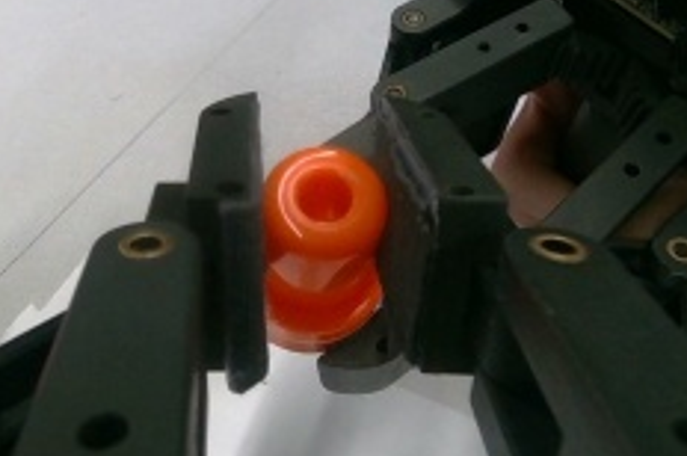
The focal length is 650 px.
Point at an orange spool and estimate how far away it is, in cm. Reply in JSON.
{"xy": [321, 188], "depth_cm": 10.0}
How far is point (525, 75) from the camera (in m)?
0.146
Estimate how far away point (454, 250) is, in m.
0.080
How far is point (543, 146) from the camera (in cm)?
18.4
